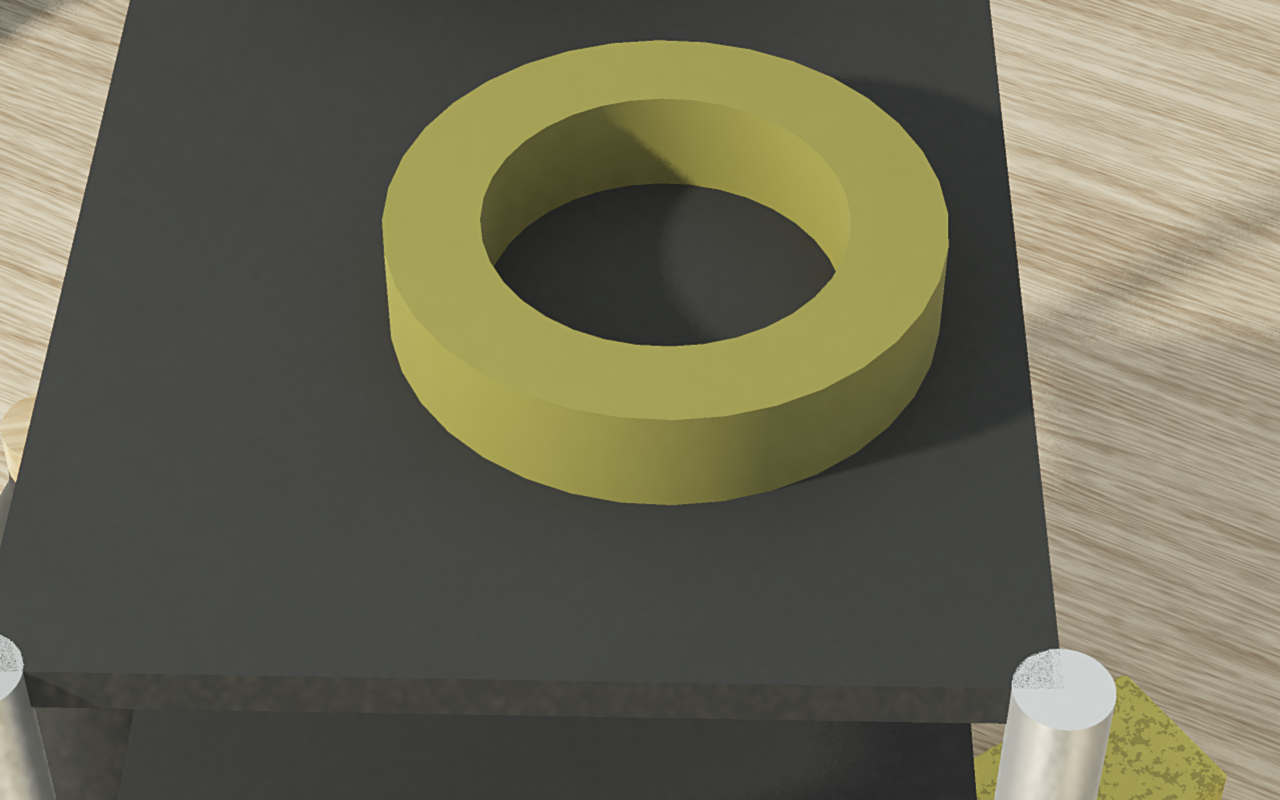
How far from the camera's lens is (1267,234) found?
1424mm

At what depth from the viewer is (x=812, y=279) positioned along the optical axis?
606mm

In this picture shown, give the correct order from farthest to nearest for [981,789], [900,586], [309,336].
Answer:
[981,789] > [309,336] > [900,586]

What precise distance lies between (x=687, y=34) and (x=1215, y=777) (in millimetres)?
572

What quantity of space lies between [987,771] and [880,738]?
465mm

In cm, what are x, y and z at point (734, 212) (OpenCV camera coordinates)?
(2.1, -4.1, 62.1)

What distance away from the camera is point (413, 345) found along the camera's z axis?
0.571 m

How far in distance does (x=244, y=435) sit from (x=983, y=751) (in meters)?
0.677

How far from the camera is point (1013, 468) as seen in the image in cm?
56.8

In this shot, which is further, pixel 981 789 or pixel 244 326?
pixel 981 789

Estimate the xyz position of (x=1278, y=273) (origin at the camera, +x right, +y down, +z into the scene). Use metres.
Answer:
(0.314, -0.062, 1.404)

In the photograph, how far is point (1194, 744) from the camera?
1.150 meters

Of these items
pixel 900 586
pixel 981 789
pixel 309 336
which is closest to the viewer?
pixel 900 586

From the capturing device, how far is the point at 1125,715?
1.160 meters

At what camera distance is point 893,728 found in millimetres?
689

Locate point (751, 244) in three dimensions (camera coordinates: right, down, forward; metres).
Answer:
(0.024, -0.033, 0.614)

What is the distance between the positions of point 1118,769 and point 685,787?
50.1 cm

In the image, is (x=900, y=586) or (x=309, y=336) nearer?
(x=900, y=586)

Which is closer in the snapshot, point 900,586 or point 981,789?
point 900,586

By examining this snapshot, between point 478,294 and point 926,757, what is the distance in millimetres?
187

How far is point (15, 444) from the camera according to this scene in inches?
35.06

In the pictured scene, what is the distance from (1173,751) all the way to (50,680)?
701mm

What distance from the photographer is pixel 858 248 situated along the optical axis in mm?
577
